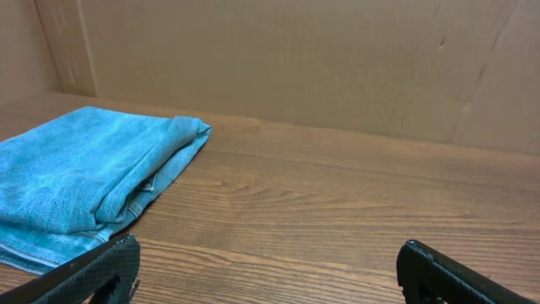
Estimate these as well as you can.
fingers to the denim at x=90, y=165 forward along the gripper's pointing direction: 8.9 in
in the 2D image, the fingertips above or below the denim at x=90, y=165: Below
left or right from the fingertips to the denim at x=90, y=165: Left
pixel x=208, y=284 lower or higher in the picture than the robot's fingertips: Lower
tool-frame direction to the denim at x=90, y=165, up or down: Down
